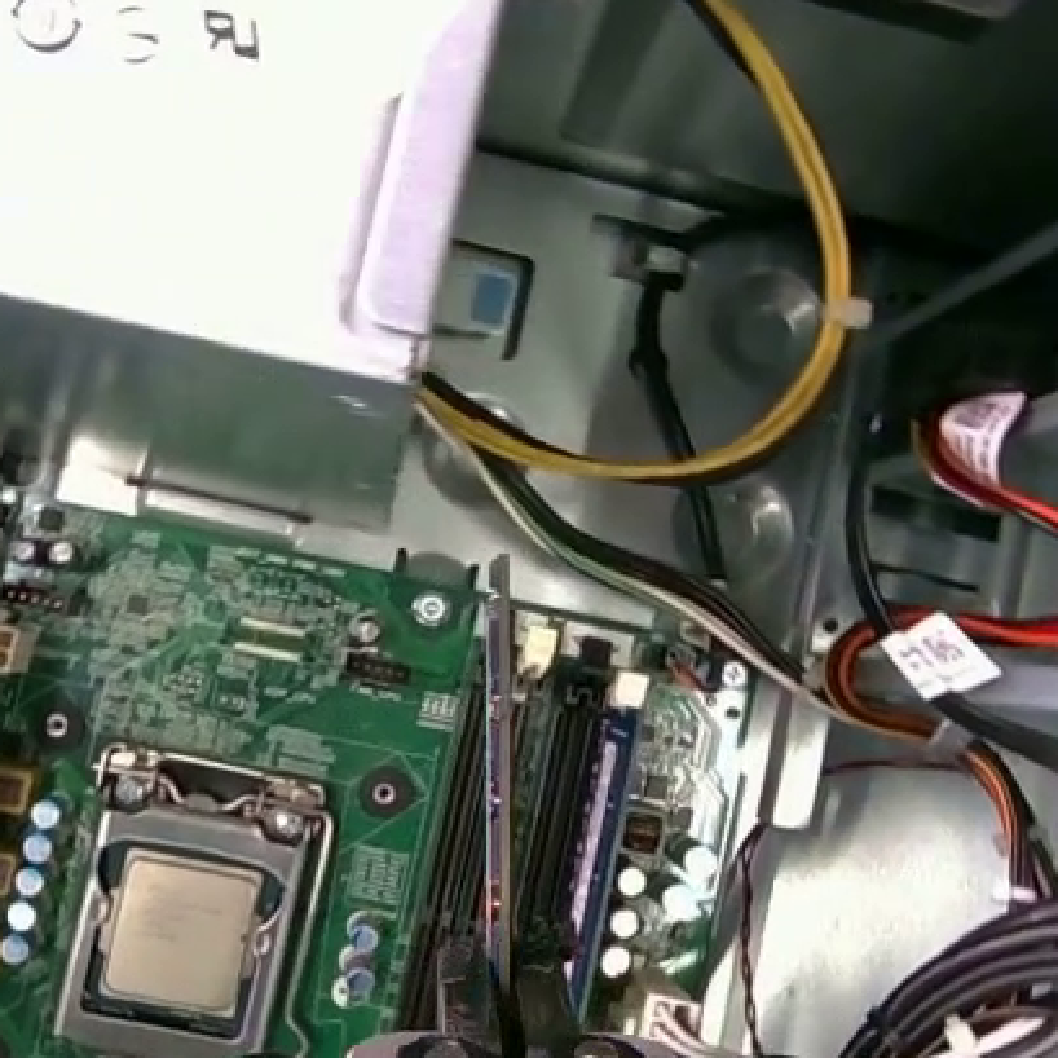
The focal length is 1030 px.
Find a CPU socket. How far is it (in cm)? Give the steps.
Pixel: (203, 885)
Endpoints: (86, 895), (298, 933)
Size in the image = √((298 − 86)² + (933 − 895)²) = 215 px
Real size ≈ 4.7 cm
Distance = focal length × real size ÷ size in the image = 1030 × 4.7 ÷ 215 = 22.5 cm
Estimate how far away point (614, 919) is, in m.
0.23
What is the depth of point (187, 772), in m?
0.23
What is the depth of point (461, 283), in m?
0.25
